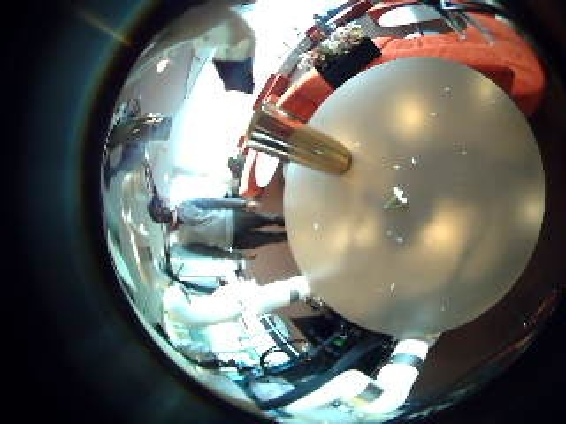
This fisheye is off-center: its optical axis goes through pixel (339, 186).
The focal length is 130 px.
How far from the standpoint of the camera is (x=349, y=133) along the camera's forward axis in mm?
417

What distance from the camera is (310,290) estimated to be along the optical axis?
42.3 cm

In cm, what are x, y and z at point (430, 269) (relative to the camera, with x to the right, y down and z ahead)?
(19.2, 17.5, 21.5)

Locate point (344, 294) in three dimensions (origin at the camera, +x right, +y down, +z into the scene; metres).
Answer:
(0.013, 0.323, 0.330)

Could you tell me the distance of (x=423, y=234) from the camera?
0.796ft

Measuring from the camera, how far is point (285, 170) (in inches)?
81.27

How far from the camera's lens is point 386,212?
304mm

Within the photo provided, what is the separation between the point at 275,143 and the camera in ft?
0.762

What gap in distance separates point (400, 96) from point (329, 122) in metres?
0.276

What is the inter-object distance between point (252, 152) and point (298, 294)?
288.8cm

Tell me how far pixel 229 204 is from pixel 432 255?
1.339 meters

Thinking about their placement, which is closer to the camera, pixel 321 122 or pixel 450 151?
pixel 450 151

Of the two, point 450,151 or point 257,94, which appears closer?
point 450,151

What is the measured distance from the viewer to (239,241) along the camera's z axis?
92.3 centimetres

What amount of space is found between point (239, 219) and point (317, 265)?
0.942m

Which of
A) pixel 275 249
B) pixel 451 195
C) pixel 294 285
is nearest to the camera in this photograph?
pixel 451 195

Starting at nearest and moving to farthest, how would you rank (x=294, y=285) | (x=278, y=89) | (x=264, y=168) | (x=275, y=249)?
(x=294, y=285), (x=264, y=168), (x=275, y=249), (x=278, y=89)

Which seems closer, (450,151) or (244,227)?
(450,151)

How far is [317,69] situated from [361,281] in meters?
1.164

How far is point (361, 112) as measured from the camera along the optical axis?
39.8cm

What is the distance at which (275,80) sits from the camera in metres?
3.176

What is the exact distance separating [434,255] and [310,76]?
148.7 centimetres

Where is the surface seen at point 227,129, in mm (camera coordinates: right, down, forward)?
(-3623, -1835, 3236)
